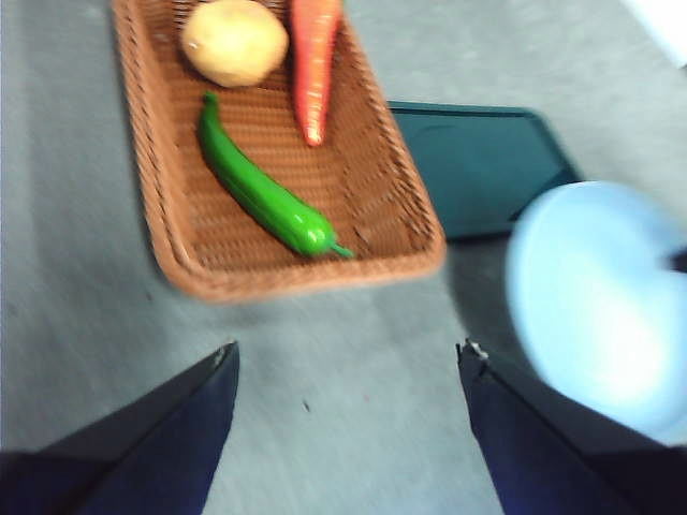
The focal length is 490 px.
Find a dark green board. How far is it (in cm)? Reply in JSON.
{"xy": [478, 160], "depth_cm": 50.8}
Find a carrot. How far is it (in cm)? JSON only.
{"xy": [312, 64], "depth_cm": 41.0}
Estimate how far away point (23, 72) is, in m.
0.357
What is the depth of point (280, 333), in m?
0.336
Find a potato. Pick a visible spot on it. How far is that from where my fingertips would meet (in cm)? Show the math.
Where the fingertips would meet: pixel (351, 356), depth: about 13.3 cm
Potato: pixel (234, 40), depth: about 37.0 cm
Ahead = object depth - fingertip depth = 37.0 - 13.3 = 23.7 cm
Right of the fingertips: about -8.8 cm
Down from the fingertips: about -19.2 cm
Distance = sqrt(ahead^2 + right^2 + down^2) = sqrt(23.7^2 + (-8.8)^2 + (-19.2)^2) = 31.7 cm
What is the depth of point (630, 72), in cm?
77.5
